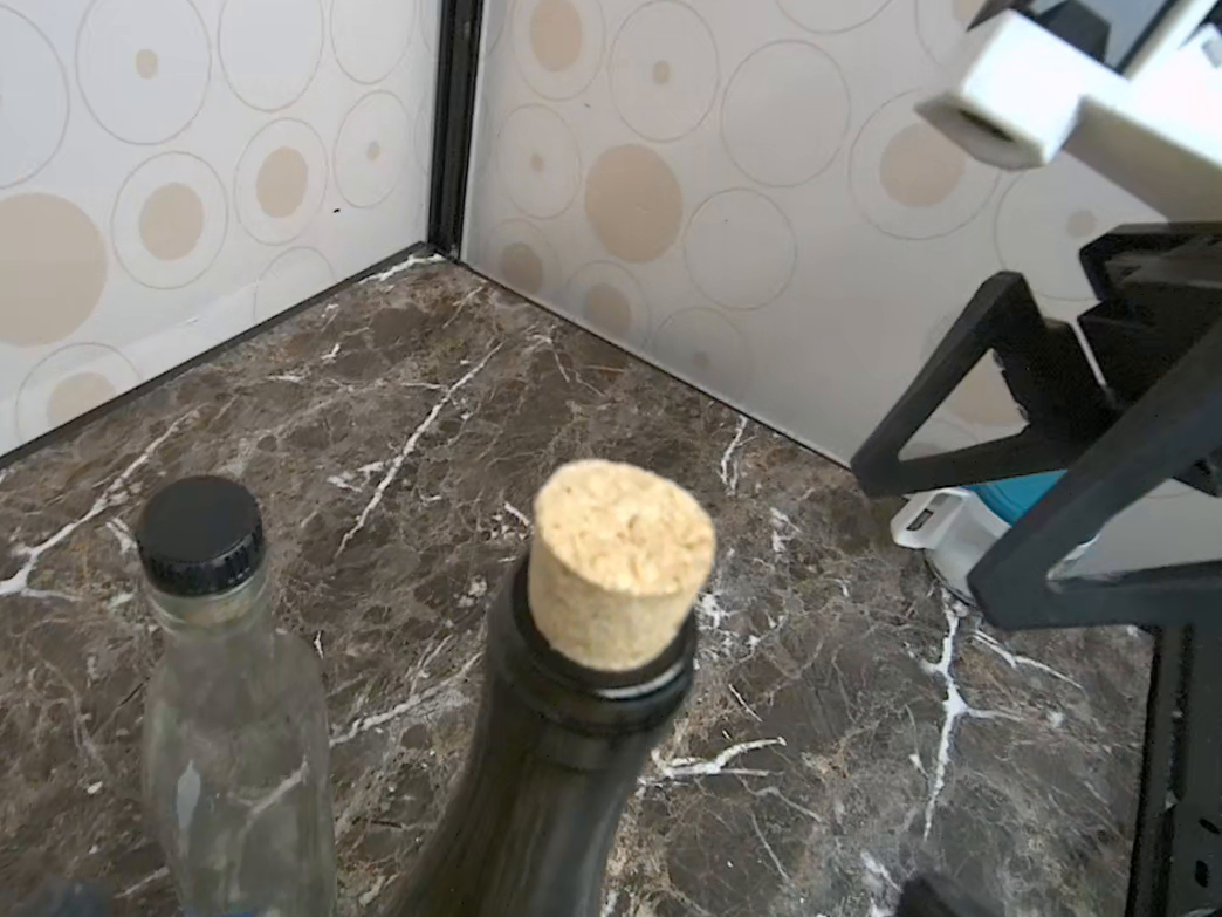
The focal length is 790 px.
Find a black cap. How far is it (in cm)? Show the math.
Position in the image: (203, 538)
Opposite edges: (137, 539), (262, 532)
Apparent size = √((262 - 137)² + (539 - 532)²) = 125 px
Real size ≈ 2.8 cm
Depth = focal length × real size / apparent size = 790 × 2.8 / 125 = 17.7 cm
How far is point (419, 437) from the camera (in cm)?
62.6
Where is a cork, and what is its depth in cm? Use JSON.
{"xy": [623, 565], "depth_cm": 9.1}
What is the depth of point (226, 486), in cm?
19.7
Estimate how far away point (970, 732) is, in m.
0.494
